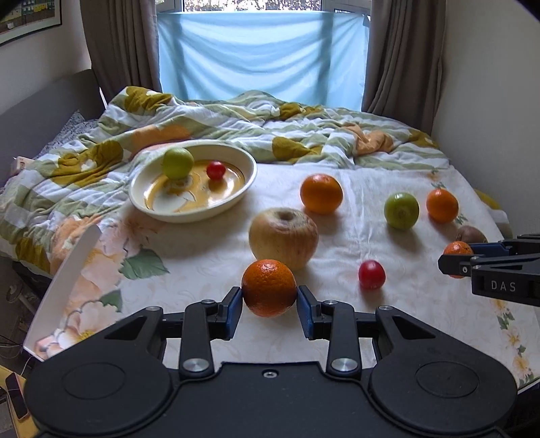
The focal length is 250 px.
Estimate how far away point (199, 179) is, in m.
0.38
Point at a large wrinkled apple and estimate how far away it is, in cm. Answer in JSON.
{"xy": [282, 239], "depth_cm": 23.0}
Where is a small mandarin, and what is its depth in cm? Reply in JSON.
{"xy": [269, 287], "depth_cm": 13.5}
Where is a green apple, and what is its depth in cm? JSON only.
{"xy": [401, 210], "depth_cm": 29.5}
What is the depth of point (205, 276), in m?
0.27
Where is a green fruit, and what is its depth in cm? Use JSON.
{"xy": [177, 162], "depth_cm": 35.9}
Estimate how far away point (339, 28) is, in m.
1.04
